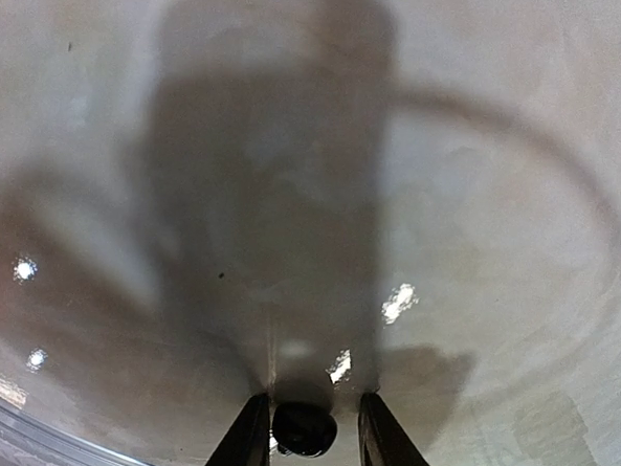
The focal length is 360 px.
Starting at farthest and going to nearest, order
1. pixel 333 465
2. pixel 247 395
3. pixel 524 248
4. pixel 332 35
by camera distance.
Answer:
pixel 333 465 > pixel 247 395 > pixel 524 248 > pixel 332 35

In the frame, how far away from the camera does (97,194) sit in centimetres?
5.9

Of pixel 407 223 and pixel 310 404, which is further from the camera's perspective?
pixel 310 404

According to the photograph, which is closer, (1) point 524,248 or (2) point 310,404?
(1) point 524,248

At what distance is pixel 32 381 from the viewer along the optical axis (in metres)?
0.095

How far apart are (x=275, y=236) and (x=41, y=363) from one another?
3.76 inches

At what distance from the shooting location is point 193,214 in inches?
2.43

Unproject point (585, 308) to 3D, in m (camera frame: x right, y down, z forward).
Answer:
(0.078, 0.022, 0.079)

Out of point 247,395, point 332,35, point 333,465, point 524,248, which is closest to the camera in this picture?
point 332,35

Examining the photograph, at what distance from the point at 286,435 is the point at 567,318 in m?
0.084

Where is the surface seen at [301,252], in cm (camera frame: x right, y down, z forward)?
(-0.2, 0.4, 6.6)

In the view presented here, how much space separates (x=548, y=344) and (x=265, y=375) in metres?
0.081

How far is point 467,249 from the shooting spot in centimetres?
6.7

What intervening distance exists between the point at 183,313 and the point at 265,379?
29 mm

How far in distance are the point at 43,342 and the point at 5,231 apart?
0.129ft

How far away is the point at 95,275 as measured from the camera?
0.069 m

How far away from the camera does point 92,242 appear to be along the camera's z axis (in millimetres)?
65

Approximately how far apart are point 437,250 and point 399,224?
1.0 centimetres

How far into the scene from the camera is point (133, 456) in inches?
4.77

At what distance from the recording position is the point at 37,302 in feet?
0.243

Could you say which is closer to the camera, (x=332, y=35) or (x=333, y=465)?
(x=332, y=35)

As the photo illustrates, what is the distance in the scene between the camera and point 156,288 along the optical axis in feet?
0.232

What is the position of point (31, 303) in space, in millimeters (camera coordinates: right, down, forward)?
(-74, 19, 74)
